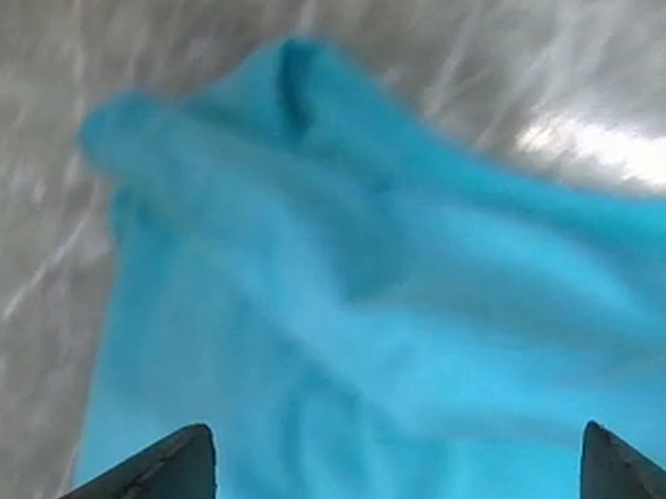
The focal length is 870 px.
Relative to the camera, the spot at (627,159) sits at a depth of 23 centimeters.
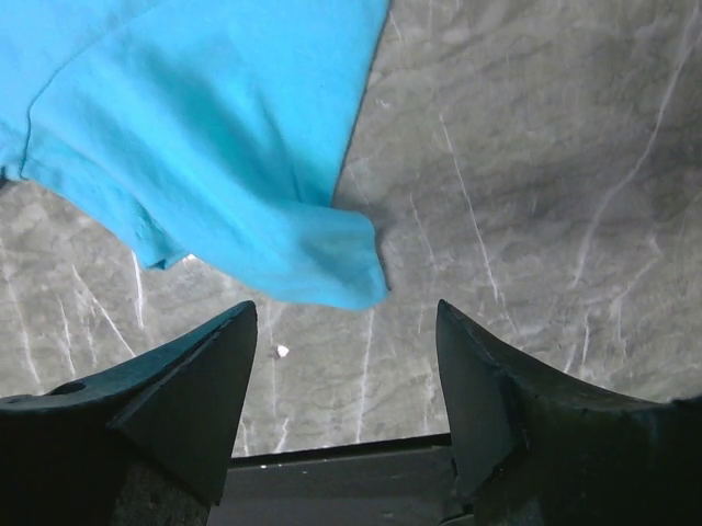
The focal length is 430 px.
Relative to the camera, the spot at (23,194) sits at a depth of 22 centimeters.
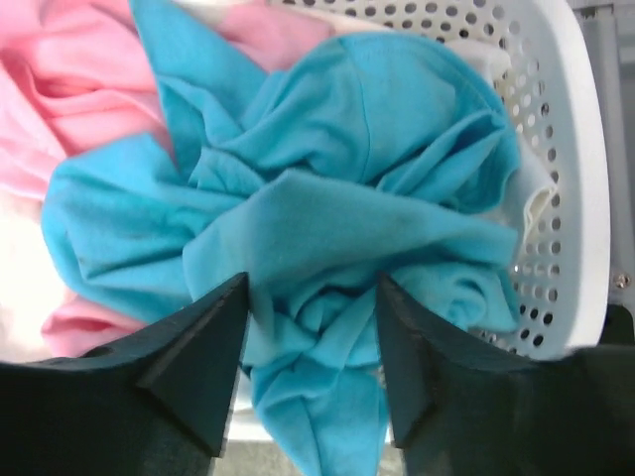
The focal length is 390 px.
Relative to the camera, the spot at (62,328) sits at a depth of 21 centimeters.
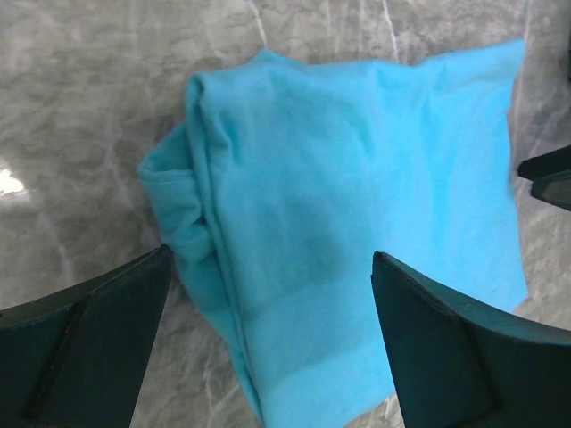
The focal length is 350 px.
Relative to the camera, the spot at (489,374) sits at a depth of 6 centimeters.
